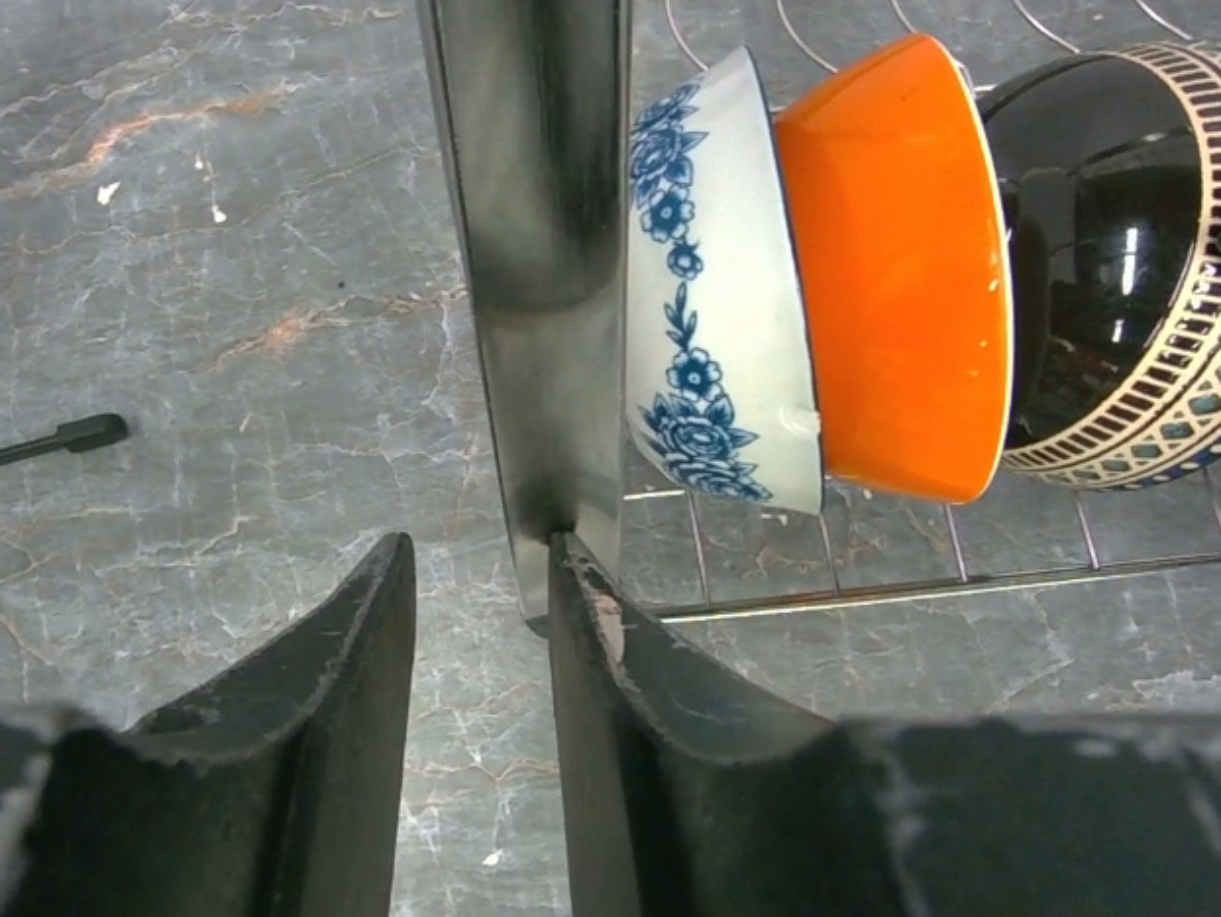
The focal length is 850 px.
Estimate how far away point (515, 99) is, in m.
0.091
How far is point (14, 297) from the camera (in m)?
0.329
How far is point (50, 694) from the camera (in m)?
0.297
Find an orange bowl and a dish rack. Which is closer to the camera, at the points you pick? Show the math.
Orange bowl: at (894, 199), depth ≈ 17.6 cm
Dish rack: at (968, 582), depth ≈ 29.0 cm
Depths: 17.6 < 29.0
Answer: orange bowl
